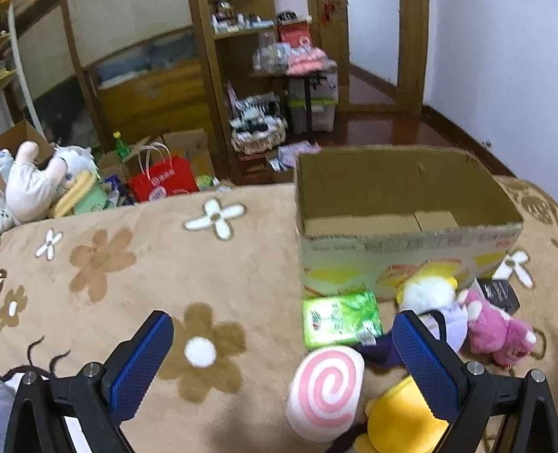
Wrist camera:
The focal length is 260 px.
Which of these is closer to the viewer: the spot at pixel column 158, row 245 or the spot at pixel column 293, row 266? The spot at pixel column 293, row 266
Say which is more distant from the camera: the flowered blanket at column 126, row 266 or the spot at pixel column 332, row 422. The flowered blanket at column 126, row 266
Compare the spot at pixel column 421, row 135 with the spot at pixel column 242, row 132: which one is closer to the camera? The spot at pixel column 242, row 132
